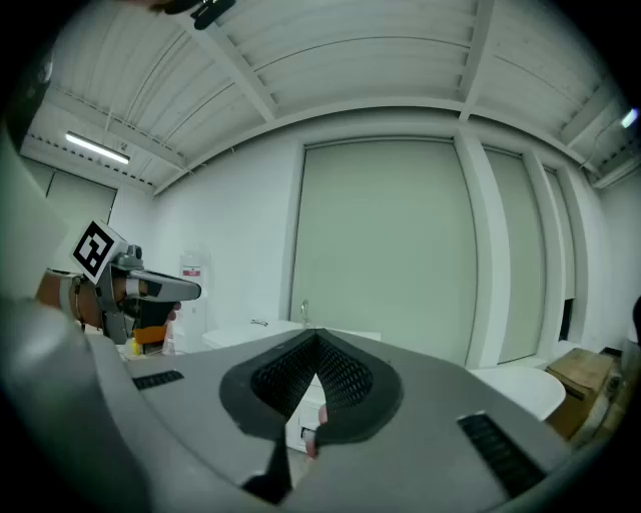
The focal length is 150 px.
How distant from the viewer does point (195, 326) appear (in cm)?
136.3

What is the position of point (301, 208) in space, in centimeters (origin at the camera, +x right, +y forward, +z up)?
(-16.6, 141.8, 42.9)

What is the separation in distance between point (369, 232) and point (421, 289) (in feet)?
1.977

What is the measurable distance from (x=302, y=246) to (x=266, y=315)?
0.672 meters

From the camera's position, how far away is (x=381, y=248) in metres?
1.147

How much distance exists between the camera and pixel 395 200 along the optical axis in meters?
1.164

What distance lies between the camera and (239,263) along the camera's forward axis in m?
1.358

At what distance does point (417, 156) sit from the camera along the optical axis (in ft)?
3.764

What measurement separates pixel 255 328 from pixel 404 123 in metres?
2.220

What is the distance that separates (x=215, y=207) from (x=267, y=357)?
6.854ft

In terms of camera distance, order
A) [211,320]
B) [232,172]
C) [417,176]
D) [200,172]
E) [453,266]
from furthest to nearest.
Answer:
[200,172], [232,172], [211,320], [417,176], [453,266]

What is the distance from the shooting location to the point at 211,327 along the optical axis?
1410mm

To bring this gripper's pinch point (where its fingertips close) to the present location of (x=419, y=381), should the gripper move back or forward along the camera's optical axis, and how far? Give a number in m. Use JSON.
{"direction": "back", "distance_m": 0.065}

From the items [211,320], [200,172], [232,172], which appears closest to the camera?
[211,320]

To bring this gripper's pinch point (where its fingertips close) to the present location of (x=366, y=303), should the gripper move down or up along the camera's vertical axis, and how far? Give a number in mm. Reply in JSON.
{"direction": "down", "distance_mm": 334}

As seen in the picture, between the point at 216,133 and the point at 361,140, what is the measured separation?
184.9cm

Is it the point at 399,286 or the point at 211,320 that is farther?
the point at 211,320

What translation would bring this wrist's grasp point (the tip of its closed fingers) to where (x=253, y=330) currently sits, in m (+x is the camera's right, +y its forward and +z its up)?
(-0.476, 0.894, -0.515)

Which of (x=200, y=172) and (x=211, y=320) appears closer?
(x=211, y=320)

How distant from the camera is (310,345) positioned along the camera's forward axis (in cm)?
9.5

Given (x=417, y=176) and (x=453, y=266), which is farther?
(x=417, y=176)

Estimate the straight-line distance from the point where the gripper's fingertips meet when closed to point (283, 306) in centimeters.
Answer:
122.0

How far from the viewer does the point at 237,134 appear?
4.765 ft

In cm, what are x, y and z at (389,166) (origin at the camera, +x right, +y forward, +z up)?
(64.7, 121.8, 80.3)

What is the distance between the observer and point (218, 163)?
70.68 inches

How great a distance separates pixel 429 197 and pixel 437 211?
0.139 m

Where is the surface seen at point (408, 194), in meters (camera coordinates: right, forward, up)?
(0.758, 1.137, 0.500)
